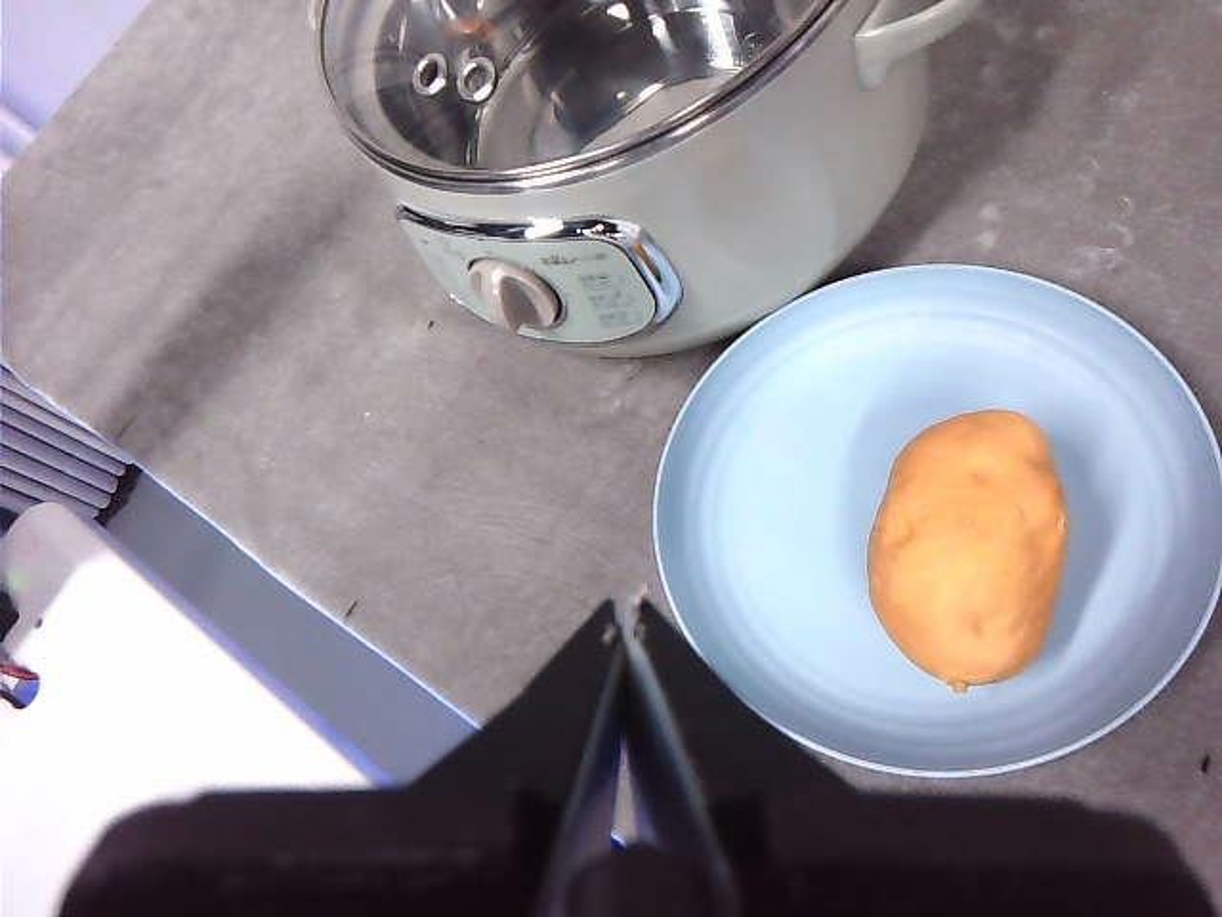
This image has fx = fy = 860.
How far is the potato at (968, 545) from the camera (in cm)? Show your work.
Actual size ≈ 9.0 cm
Edges: (968, 415), (968, 686)
Size in pixels = 686 - 415 = 271 px
Distance = focal length · actual size / size in pixels = 860 · 9.0 / 271 = 28.6 cm
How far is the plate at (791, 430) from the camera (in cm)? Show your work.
Actual size ≈ 19.7 cm
Edges: (937, 266), (937, 774)
Size in pixels = 774 - 266 = 508 px
Distance = focal length · actual size / size in pixels = 860 · 19.7 / 508 = 33.4 cm
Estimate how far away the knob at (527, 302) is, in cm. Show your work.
Actual size ≈ 4.1 cm
Edges: (468, 273), (560, 319)
Size in pixels = √((560 - 468)² + (319 - 273)²) = 103 px
Distance = focal length · actual size / size in pixels = 860 · 4.1 / 103 = 34.2 cm
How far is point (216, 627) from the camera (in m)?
0.463
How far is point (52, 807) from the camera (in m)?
0.423
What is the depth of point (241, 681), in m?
0.423
